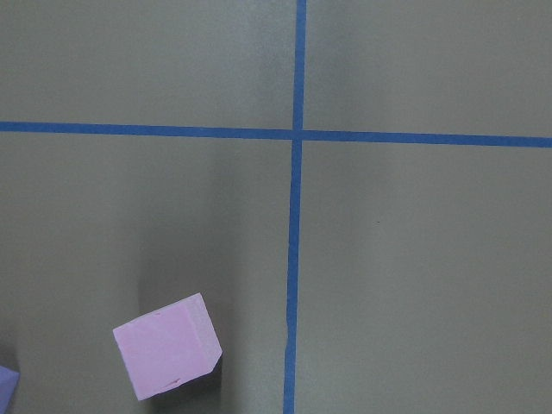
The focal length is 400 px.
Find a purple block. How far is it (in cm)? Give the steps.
Location: (169, 347)
Edge pixels: (125, 365), (213, 329)
Apparent size = sqrt((213 - 125)**2 + (365 - 329)**2) = 95 px
Real size ~ 7.8 cm
Distance = focal length * real size / apparent size = 400 * 7.8 / 95 = 32.8 cm
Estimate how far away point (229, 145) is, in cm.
39.4
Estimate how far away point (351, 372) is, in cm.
37.3
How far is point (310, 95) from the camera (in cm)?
39.8
